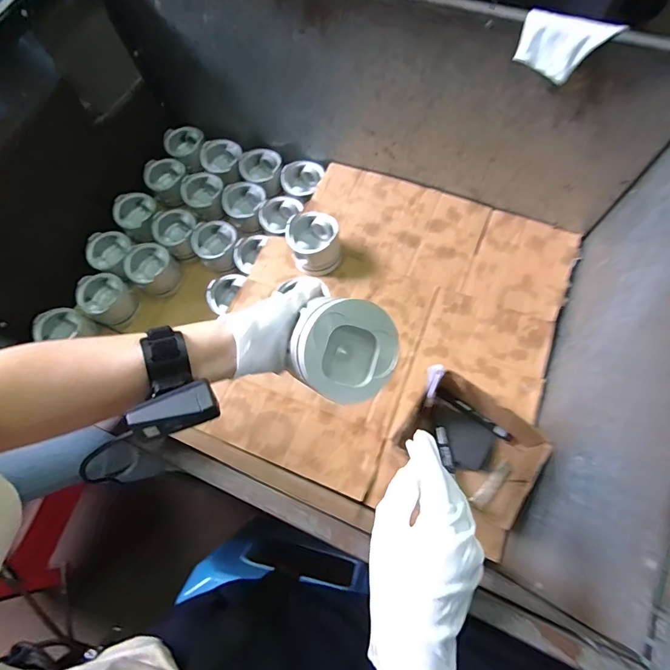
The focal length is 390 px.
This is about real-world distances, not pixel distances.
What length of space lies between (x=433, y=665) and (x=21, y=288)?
98.1 centimetres

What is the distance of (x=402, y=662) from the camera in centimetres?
26.6

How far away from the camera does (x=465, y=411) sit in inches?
28.05

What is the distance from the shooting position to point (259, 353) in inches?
15.35

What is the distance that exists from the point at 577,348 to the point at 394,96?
1.865 feet

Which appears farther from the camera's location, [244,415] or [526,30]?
[244,415]

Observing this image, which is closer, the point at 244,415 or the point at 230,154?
the point at 244,415

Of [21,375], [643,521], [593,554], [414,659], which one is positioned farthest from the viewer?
[593,554]

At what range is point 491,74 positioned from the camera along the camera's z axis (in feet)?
2.06

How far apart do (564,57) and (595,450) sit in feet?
1.75

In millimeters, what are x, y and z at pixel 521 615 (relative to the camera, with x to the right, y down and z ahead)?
(147, 221, 311)

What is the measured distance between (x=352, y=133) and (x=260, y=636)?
907 mm

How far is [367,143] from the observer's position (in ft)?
2.91

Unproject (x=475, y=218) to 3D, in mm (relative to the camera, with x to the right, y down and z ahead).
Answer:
(313, -260, 876)

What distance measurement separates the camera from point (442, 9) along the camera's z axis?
567 mm

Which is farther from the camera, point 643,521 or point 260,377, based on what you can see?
point 260,377

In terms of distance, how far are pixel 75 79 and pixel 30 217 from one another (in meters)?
1.08

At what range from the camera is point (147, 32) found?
2.784ft

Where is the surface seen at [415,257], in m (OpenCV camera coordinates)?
(0.175, -0.169, 0.855)

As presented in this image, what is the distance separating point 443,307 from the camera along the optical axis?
0.81 meters

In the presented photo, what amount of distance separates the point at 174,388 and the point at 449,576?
0.26 metres

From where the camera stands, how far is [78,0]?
54.35 inches

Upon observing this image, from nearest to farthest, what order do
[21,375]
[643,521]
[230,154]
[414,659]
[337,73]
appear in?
[414,659], [21,375], [643,521], [337,73], [230,154]
